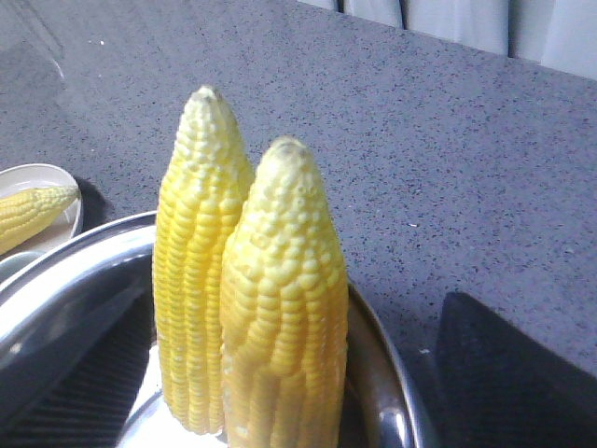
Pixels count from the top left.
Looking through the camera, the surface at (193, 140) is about 6 inches away.
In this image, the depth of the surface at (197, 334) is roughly 8 inches.
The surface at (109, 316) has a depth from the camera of 4 inches.
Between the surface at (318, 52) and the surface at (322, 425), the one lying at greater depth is the surface at (318, 52).
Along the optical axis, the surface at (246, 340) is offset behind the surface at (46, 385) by 3 inches.
